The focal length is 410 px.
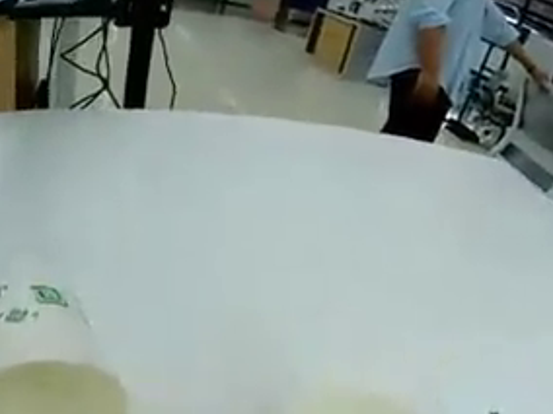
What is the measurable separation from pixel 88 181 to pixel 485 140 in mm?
4878

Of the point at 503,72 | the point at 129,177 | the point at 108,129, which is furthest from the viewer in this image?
the point at 503,72

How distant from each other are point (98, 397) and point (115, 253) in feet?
0.51

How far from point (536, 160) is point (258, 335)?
75.40 inches

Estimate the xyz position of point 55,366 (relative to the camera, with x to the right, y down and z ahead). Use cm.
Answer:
(-8.2, 5.8, 12.8)

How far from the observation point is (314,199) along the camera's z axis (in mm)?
428

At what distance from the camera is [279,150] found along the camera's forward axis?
1.675 ft

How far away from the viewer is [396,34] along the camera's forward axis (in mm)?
1414

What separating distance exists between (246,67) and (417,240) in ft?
13.18

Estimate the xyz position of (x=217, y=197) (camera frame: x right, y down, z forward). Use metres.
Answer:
(-0.055, -0.009, 0.381)

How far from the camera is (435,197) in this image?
535 millimetres

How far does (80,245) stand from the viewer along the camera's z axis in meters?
0.28

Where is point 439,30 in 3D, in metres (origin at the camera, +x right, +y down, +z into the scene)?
(0.554, -0.616, 1.237)

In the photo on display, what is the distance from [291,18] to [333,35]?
4.267 feet

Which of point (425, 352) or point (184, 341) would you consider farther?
point (425, 352)

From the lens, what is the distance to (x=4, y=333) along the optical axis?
134mm

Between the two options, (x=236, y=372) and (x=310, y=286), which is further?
(x=310, y=286)

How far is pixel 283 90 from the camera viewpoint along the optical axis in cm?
368.2

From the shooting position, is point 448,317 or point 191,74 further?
point 191,74

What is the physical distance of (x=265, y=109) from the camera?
10.093 ft

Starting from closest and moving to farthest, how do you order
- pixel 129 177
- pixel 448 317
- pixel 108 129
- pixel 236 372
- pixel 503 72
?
pixel 236 372, pixel 448 317, pixel 129 177, pixel 108 129, pixel 503 72

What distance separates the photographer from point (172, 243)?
31.0cm

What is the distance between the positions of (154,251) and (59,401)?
0.17m
